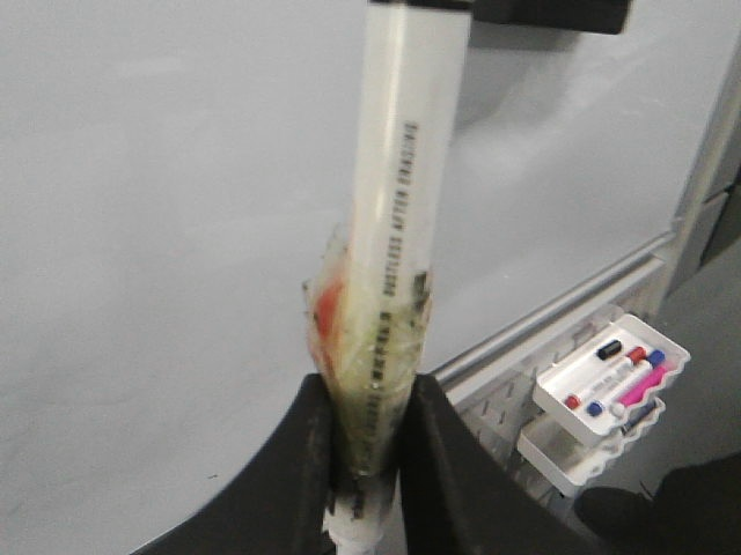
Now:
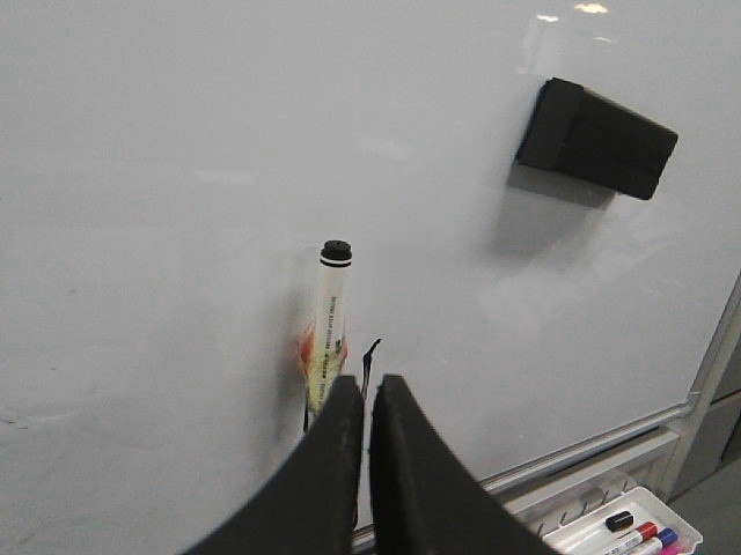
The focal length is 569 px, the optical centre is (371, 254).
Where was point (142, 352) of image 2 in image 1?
[81, 314]
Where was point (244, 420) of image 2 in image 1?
[216, 351]
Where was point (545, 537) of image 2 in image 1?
[541, 379]
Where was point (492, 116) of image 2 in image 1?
out of view
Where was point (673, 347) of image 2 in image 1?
[655, 179]
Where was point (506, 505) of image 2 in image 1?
[500, 360]
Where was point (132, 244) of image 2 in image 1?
[27, 207]
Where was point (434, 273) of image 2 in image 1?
hidden
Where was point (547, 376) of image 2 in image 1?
[527, 237]
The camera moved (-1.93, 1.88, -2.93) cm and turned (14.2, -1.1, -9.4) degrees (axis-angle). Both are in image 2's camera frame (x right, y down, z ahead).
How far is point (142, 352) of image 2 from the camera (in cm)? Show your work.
Same point in image 1: (81, 314)
Lens distortion: small
With the camera's turn undone = (81, 314) rotated by (-14.2, 1.1, 9.4) degrees = (63, 411)
Shift in x = 63 - 142 = -79 px
Pixels from centre = 63 - 371 = -308 px
Depth = (focal length × move right - pixels from centre × move ahead) / shift = (569 × (-1.93) - (-308) × (-2.93)) / (-79) = (-1098.17 - 902.44) / (-79) = -2000.61 / (-79) = 25.3 cm
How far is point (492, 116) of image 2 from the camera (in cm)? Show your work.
Same point in image 1: out of view, so can't triangulate
Depth by eye ≈ 32.8 cm
